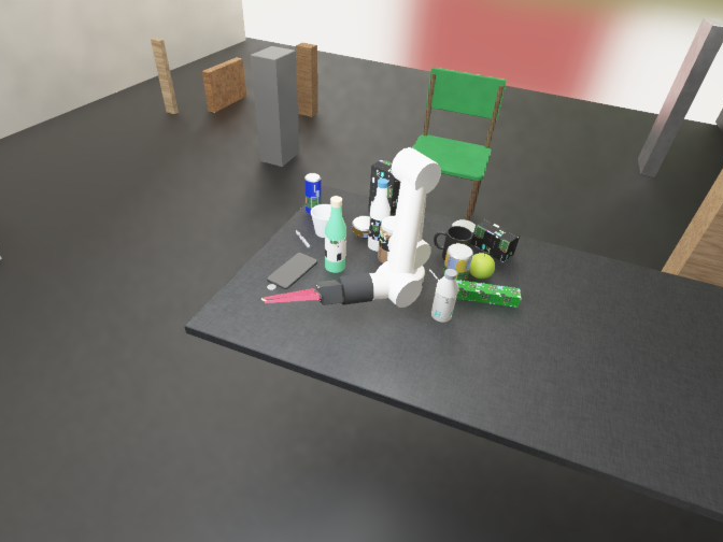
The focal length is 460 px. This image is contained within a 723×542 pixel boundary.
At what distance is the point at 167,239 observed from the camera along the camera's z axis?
102.71 inches

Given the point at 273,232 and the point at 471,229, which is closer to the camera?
the point at 471,229

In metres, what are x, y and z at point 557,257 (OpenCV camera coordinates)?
(0.644, -0.044, 1.477)

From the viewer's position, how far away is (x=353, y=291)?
1085mm

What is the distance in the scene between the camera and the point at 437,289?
1179mm

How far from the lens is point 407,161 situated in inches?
43.25

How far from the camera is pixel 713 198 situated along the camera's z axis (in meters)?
2.075

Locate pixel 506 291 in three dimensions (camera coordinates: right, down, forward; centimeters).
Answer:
(40.8, 5.9, 127.5)

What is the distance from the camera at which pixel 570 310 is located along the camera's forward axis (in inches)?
50.55

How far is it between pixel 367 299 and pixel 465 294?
32.8cm

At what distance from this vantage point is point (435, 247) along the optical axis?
4.864 ft

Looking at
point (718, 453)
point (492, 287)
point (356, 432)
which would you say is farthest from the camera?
point (356, 432)

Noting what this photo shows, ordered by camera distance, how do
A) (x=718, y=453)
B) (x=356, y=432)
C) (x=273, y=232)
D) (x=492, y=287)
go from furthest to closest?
(x=273, y=232)
(x=356, y=432)
(x=492, y=287)
(x=718, y=453)

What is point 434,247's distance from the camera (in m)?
1.482

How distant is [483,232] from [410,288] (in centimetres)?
46.6

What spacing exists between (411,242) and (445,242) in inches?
12.76

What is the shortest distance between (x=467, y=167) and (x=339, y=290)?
5.484ft

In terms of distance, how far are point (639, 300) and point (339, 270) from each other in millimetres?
896

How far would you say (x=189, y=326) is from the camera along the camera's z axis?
1171 mm

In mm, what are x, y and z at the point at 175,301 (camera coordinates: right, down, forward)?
(-879, 146, 2233)

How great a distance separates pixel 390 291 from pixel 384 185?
1.200ft

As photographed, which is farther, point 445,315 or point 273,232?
point 273,232
